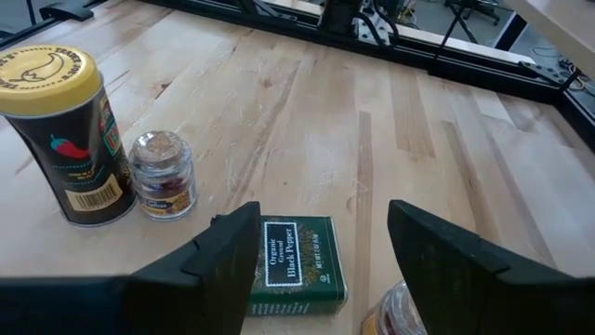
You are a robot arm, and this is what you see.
1. Give me the range from the camera to the tin at 297,262. Use centimeters. Just the number.
18
2. Relative to the gripper, how far over to the left or right is the tin at 297,262 in centimeters?
left 1
3. To aim at the tin at 297,262, must I shift up or down in what my camera sees?
down
